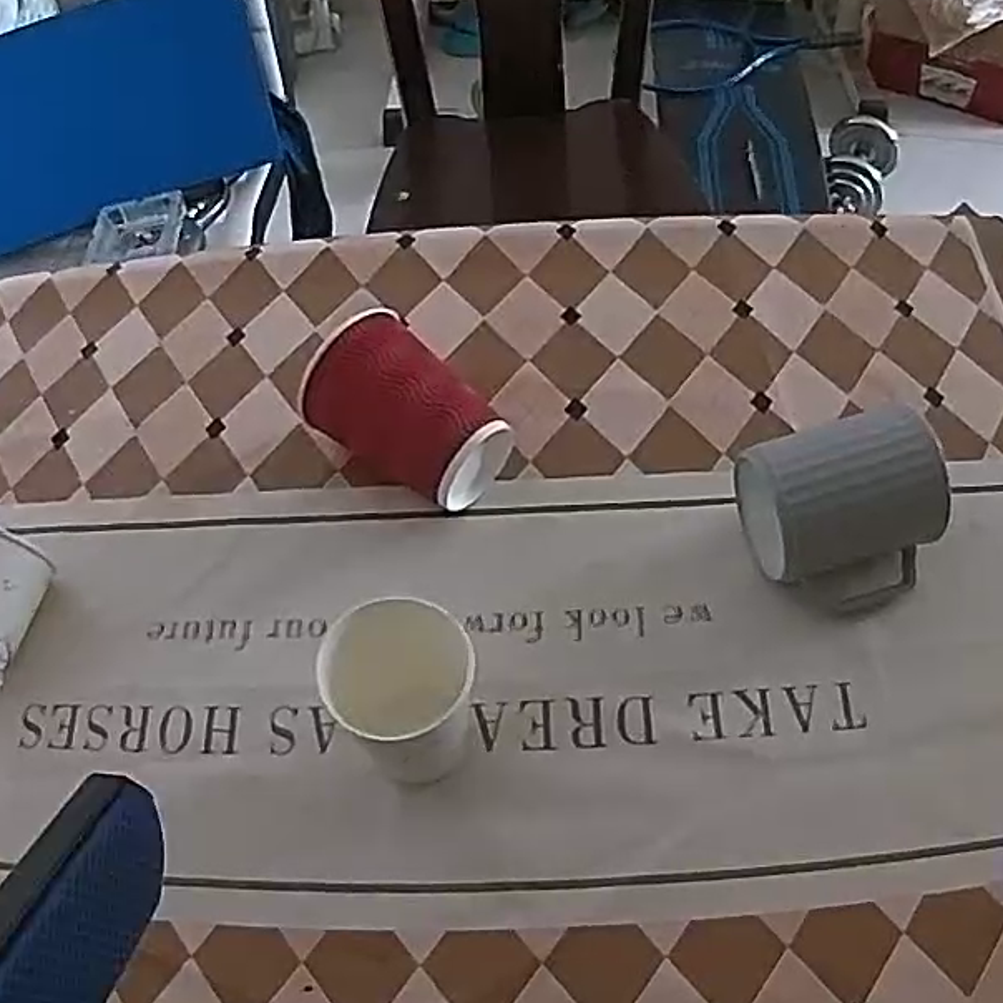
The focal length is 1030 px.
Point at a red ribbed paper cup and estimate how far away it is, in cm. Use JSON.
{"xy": [384, 394], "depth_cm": 58.5}
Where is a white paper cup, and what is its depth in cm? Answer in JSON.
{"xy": [392, 665], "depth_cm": 49.4}
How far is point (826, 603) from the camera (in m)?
0.58
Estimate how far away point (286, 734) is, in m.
0.54
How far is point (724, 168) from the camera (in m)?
1.76
